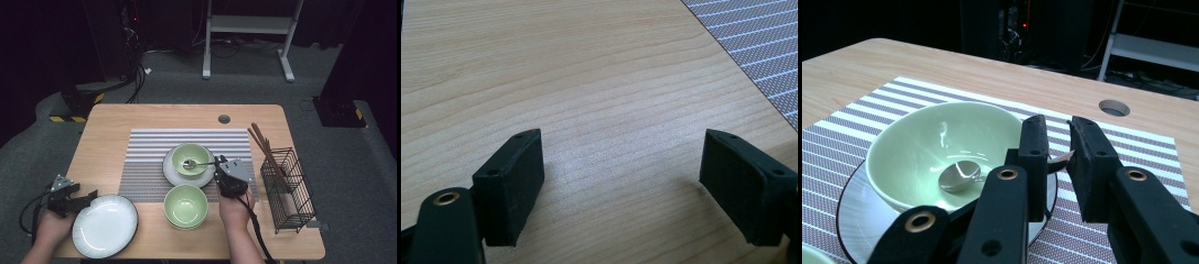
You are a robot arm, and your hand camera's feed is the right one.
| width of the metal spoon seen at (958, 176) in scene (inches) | 1.0 |
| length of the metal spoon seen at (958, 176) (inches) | 1.4 |
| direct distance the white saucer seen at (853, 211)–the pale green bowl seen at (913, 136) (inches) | 2.9 |
